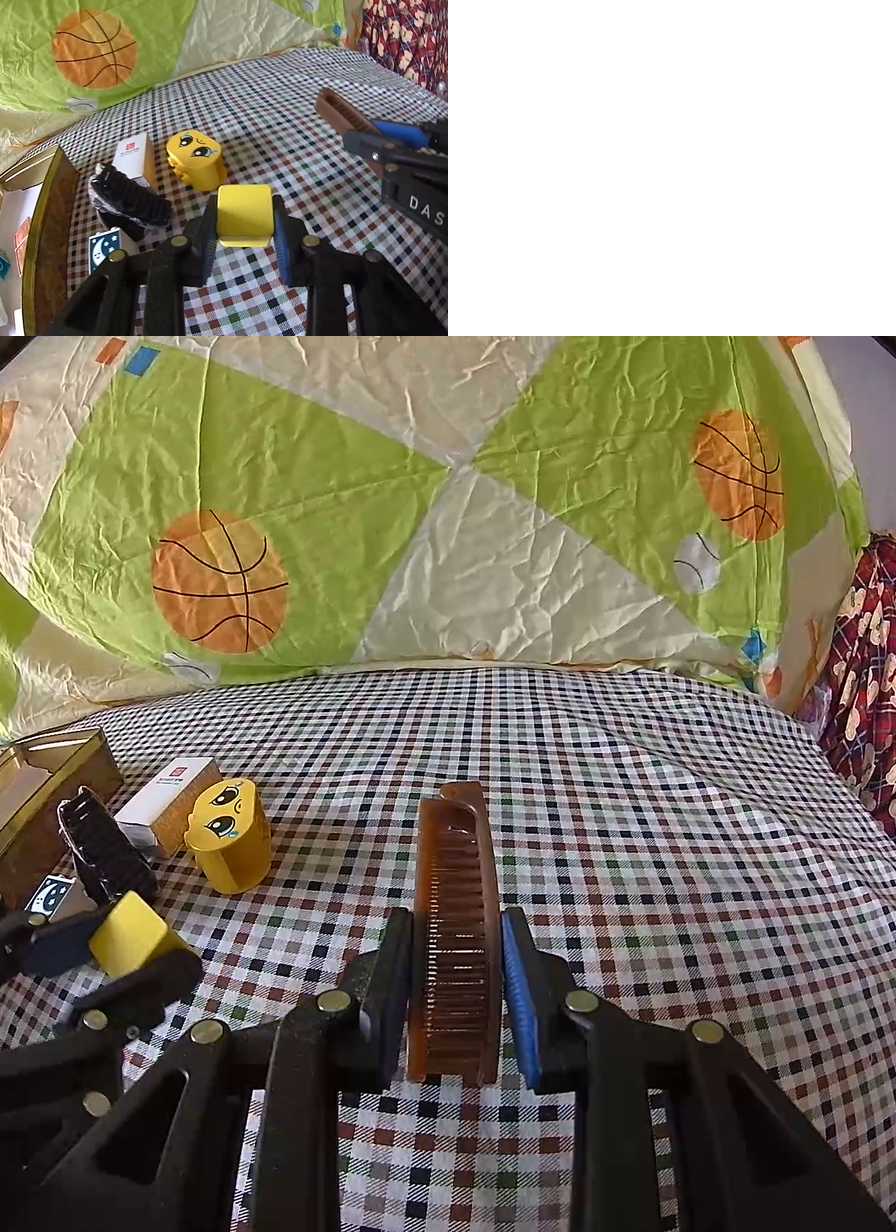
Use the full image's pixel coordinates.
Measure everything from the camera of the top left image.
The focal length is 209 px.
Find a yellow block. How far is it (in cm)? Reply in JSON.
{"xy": [243, 218], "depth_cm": 10.1}
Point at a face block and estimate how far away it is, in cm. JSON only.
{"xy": [196, 159], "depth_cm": 17.1}
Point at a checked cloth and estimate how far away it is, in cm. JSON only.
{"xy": [285, 114], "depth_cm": 26.5}
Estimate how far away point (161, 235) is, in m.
0.150
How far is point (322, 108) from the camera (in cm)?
16.7
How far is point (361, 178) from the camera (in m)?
0.174
